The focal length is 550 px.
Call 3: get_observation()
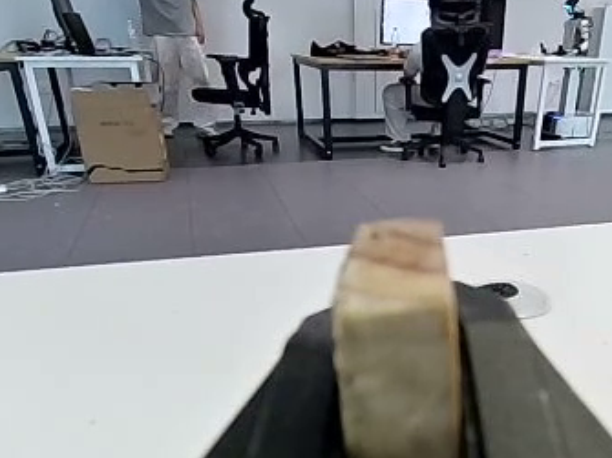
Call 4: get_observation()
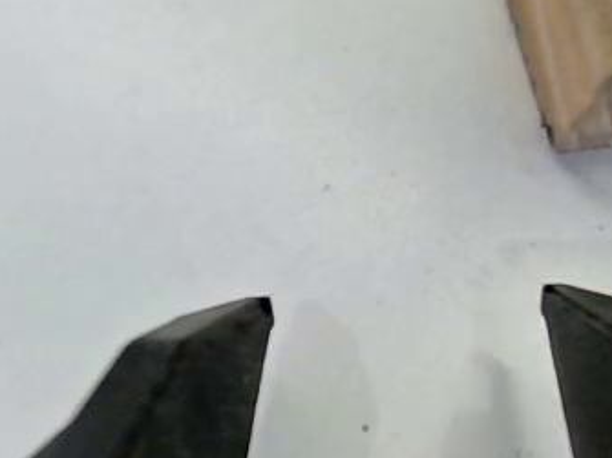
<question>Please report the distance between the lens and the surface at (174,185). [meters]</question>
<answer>0.136 meters</answer>
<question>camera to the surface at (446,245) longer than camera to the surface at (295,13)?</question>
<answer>no</answer>
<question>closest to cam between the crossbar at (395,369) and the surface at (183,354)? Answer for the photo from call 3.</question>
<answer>the crossbar at (395,369)</answer>
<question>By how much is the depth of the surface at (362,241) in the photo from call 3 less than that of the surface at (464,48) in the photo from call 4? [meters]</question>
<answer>0.066 meters</answer>
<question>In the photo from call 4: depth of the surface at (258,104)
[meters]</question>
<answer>0.142 meters</answer>
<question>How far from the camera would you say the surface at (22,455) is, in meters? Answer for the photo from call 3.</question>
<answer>0.240 meters</answer>
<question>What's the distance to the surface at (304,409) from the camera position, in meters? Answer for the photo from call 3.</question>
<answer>0.062 meters</answer>
